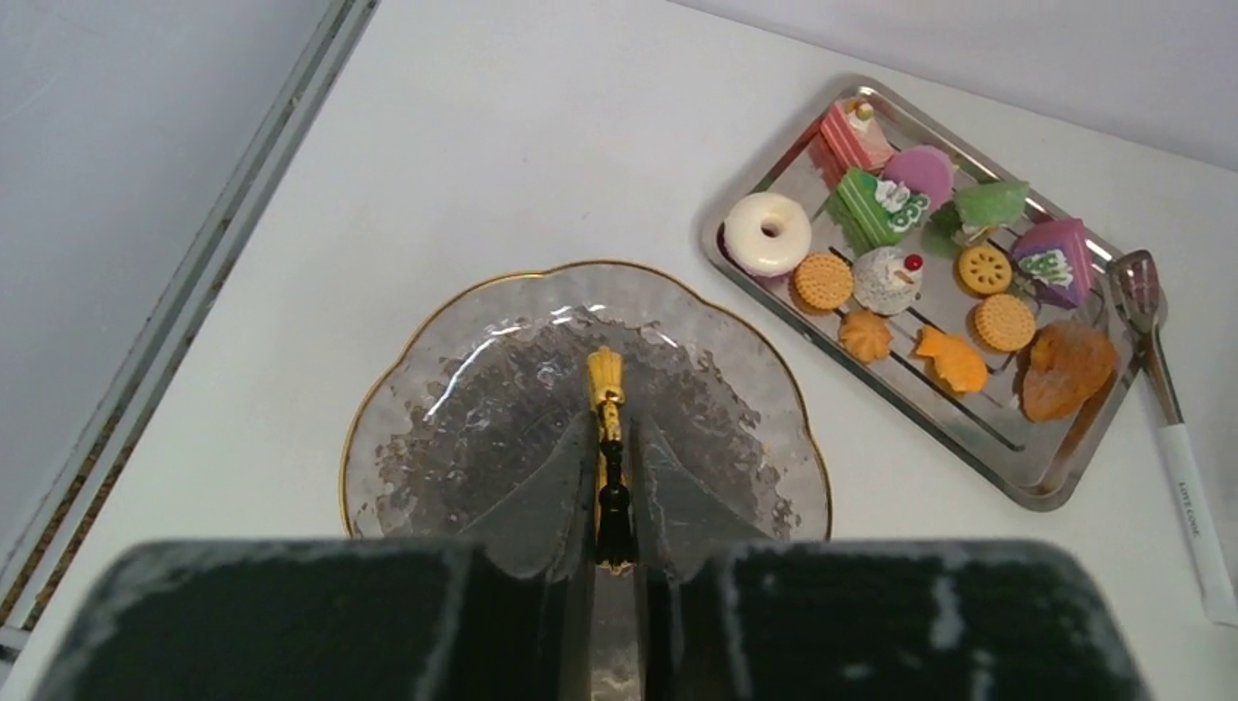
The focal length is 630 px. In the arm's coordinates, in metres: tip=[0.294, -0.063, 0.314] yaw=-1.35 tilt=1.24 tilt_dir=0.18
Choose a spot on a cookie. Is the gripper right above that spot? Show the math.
Cookie: pixel (822, 281)
Where the gripper would land: (572, 532)
Offset right in the image ≈ 0.195 m
Offset up in the image ≈ 0.194 m
Image right, in the arm's axes = (cos(yaw), sin(yaw)) = (cos(-1.35), sin(-1.35)) = (0.219, -0.976)
Image up, in the arm's axes = (-sin(yaw), cos(yaw)) = (0.976, 0.219)
Move = offset right × image right + offset up × image up = 0.195 × (0.219, -0.976) + 0.194 × (0.976, 0.219) = (0.232, -0.148) m
New position = tip + move = (0.294, -0.063) + (0.232, -0.148) = (0.526, -0.211) m
Distance to move = √(0.232² + (-0.148)²) = 0.275 m
Lined up (within 0.02 m)? 0.275 ≥ 0.02, so no
